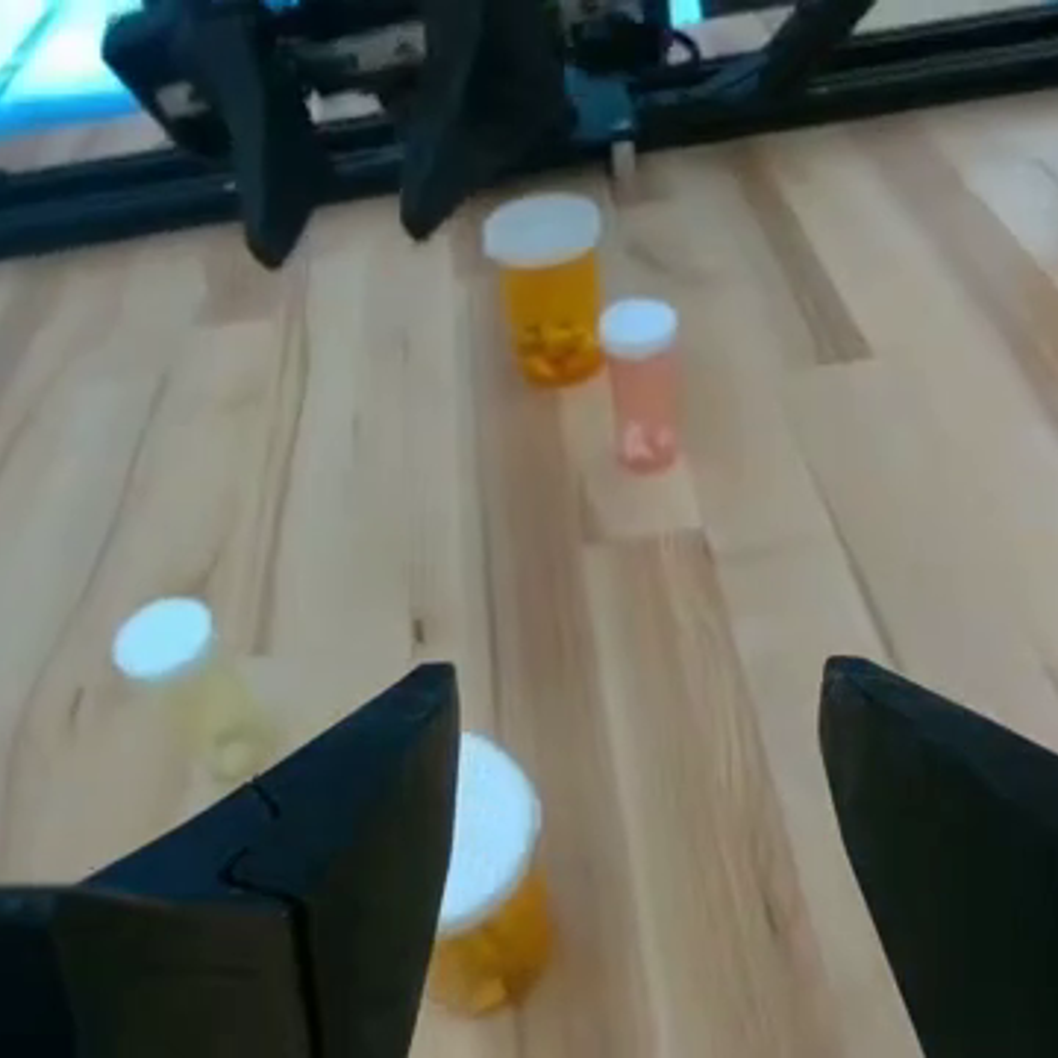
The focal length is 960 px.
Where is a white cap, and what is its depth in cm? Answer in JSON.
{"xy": [545, 224], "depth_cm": 37.2}
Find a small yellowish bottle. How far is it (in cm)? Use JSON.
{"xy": [166, 650], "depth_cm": 24.8}
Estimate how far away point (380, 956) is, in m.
0.076
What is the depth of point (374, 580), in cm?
34.2
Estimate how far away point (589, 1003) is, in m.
0.236
